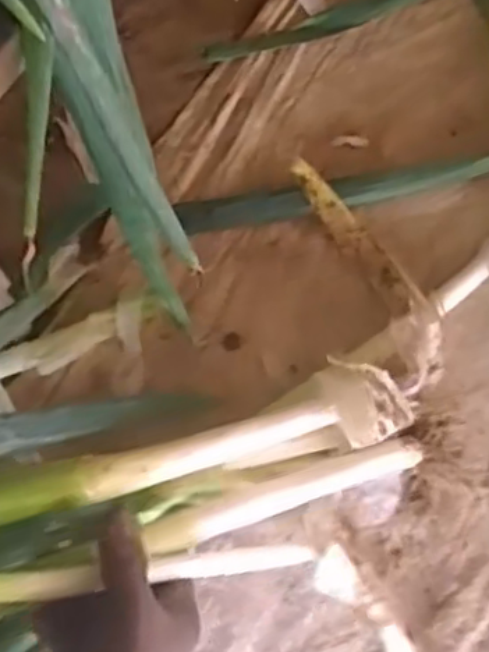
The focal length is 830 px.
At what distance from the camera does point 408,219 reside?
675 millimetres

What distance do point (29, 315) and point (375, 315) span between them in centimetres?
25.5

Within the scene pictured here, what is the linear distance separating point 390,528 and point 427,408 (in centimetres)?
8.8

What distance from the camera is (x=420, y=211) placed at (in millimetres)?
675

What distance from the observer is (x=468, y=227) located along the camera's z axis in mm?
671

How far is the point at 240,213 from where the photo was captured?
2.193 ft

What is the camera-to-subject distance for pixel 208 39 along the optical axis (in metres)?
0.701

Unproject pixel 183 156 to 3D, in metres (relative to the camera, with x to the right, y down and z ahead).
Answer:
(-0.051, -0.142, 0.683)

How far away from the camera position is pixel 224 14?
27.56 inches

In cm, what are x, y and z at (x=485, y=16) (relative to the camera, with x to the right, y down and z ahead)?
(21.8, -27.9, 70.8)

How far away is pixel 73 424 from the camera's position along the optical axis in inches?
21.05

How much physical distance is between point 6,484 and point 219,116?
35.4 centimetres

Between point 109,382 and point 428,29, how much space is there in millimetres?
409

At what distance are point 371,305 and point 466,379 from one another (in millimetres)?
92

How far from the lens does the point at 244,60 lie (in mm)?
695

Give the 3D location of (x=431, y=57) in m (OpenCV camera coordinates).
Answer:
(0.166, -0.237, 0.704)

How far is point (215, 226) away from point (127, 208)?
17.6 cm

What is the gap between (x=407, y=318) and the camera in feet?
2.059
